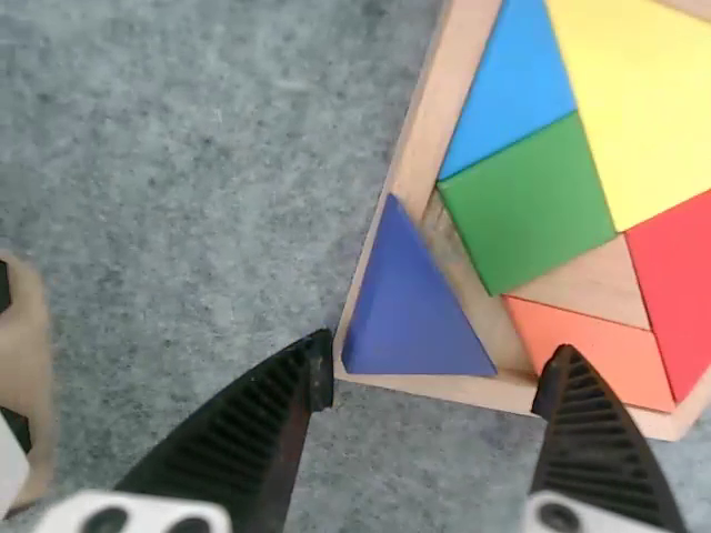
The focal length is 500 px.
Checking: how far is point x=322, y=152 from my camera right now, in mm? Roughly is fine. The distance from the camera to point x=322, y=152 is 124 mm.
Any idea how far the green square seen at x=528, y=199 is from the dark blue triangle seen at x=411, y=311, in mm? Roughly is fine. From the green square seen at x=528, y=199 to the dark blue triangle seen at x=411, y=311 it is 40 mm.
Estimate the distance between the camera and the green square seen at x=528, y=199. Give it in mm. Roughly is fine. In this image, the depth of the green square seen at x=528, y=199 is roughly 123 mm.
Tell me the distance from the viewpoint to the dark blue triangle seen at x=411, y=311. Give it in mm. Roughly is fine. The dark blue triangle seen at x=411, y=311 has a depth from the camera of 129 mm.
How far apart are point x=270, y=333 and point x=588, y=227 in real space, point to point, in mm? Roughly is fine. The vector from point x=270, y=333 to point x=588, y=227 has a length of 91 mm.
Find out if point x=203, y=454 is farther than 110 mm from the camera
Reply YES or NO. NO
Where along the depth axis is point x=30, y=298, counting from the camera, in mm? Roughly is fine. In this image, the depth of point x=30, y=298 is roughly 133 mm.
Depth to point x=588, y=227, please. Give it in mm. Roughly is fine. From the lens, point x=588, y=227 is about 129 mm away.
